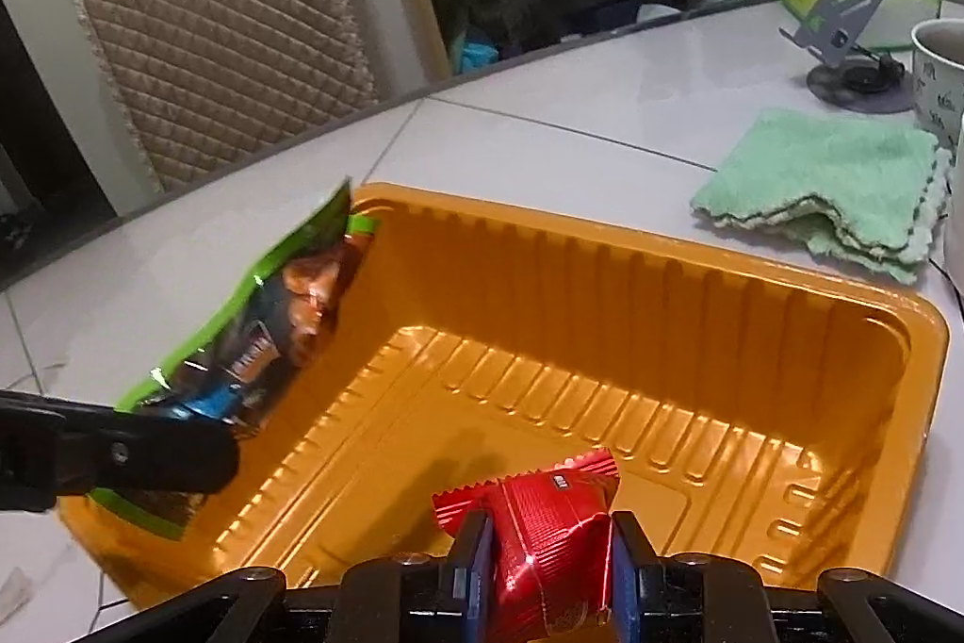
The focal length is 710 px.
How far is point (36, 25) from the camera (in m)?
0.97
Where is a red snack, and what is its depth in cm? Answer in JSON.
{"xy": [552, 577], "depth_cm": 12.1}
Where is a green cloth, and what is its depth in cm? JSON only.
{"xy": [857, 189], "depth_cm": 32.1}
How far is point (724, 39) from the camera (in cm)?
53.1
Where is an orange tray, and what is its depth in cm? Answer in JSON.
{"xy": [762, 403], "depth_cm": 25.9}
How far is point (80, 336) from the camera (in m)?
0.43
